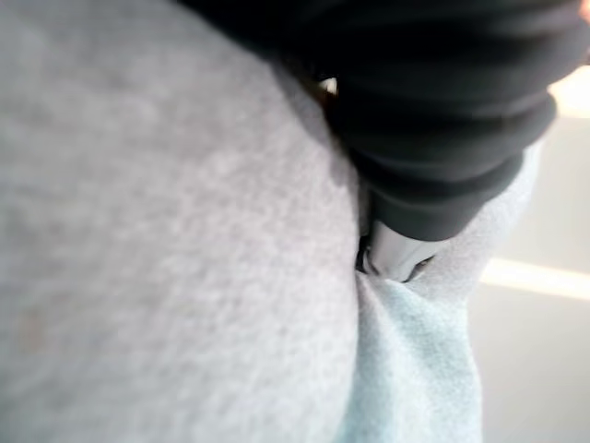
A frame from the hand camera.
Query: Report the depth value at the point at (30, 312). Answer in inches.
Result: That's 2.5 inches.
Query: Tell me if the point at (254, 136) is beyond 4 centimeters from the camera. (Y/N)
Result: Y
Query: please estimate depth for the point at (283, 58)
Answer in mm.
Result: Looks like 63 millimeters.
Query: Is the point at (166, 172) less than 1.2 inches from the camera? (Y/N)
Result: N
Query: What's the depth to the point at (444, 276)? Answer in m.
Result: Its depth is about 0.109 meters.
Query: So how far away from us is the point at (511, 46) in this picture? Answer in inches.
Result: 1.8 inches.
